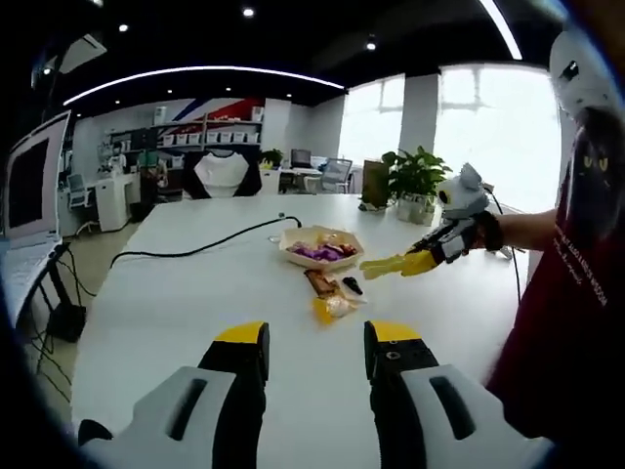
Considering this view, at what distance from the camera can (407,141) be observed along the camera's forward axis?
2.546 metres

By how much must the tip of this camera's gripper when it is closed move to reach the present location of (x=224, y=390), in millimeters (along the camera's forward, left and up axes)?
(-80, 26, 2)

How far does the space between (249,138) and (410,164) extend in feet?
14.288

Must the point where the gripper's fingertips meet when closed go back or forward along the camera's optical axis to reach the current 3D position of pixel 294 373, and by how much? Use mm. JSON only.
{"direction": "forward", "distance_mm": 78}

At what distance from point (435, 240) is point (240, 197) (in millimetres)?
955

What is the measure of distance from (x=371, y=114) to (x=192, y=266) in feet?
12.326

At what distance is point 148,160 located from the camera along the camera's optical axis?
7.853 feet

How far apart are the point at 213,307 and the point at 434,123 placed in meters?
2.915

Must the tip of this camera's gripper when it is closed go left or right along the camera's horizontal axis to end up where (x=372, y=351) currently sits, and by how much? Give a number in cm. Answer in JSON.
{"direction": "right", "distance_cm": 2.9}

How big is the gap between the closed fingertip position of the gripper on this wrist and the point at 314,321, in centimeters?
18.9

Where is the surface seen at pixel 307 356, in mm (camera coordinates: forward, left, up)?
(230, 15, -160)

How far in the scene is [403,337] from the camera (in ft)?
0.285

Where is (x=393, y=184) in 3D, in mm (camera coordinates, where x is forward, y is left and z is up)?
(943, -366, 236)

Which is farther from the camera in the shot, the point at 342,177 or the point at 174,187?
the point at 174,187

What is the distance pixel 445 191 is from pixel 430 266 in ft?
0.390

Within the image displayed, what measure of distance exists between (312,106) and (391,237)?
534.3cm

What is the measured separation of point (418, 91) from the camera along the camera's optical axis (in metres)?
2.170

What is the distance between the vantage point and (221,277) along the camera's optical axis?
36.8cm

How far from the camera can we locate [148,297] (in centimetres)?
26.1

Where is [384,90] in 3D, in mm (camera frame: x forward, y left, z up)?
(2797, -1137, 2446)

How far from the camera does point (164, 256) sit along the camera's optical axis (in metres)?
0.393

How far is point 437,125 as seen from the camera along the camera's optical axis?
6.789ft

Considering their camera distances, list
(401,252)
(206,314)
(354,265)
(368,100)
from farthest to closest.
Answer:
(368,100), (401,252), (354,265), (206,314)

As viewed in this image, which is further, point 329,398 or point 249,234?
point 249,234

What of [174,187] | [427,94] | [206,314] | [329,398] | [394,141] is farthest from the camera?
[174,187]

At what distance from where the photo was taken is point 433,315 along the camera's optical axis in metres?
0.310

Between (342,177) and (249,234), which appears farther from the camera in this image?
(342,177)
